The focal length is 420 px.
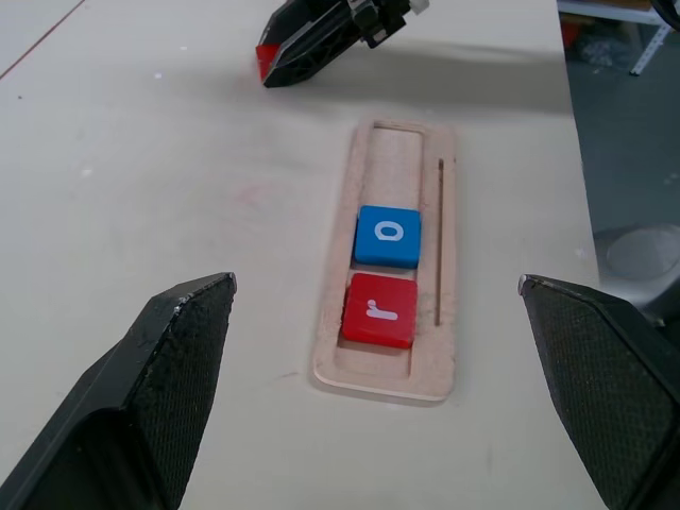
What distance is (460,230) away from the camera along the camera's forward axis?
8.37 inches

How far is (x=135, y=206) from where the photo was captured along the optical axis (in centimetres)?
20.1

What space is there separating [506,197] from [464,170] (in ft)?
0.090

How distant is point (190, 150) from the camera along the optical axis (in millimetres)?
225

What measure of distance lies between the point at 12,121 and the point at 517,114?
0.302m

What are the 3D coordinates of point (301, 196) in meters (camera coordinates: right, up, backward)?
(-0.020, 0.033, -0.214)

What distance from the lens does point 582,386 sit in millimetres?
77

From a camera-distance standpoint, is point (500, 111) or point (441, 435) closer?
point (441, 435)

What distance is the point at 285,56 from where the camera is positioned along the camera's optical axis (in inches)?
10.21

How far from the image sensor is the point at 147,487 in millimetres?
63

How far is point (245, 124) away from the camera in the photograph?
0.239 meters

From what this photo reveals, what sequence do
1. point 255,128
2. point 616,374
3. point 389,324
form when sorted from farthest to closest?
point 255,128
point 389,324
point 616,374

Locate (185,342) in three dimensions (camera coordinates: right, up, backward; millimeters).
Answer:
(-27, -15, -73)

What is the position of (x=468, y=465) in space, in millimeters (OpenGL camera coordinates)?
(47, -76, -152)

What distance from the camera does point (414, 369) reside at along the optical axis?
0.558 feet

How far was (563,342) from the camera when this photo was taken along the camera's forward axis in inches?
3.25

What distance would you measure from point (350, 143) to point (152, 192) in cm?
11.0

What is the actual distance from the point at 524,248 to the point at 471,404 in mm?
87

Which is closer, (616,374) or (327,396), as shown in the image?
(616,374)

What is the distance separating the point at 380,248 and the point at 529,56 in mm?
219

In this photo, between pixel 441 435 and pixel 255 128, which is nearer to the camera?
pixel 441 435

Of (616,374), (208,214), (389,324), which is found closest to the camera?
(616,374)

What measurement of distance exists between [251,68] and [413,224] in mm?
156
